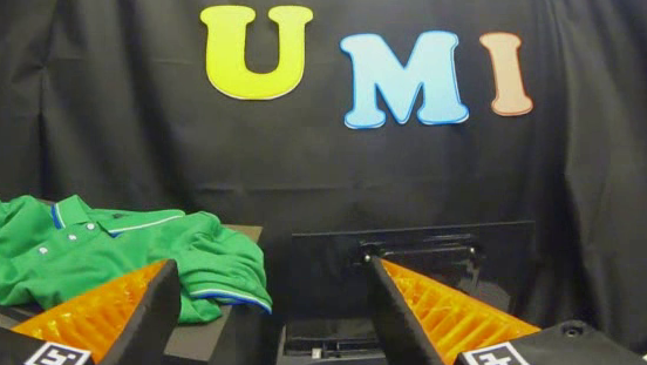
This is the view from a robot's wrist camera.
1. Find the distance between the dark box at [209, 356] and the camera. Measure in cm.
About 22.3 centimeters
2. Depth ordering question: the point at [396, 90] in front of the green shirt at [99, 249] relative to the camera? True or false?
False
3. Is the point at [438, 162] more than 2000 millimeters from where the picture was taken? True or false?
False
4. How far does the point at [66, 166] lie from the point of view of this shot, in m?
About 0.871 meters
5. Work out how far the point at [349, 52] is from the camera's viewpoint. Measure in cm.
About 103.2 centimeters
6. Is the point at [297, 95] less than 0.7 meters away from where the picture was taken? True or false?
False
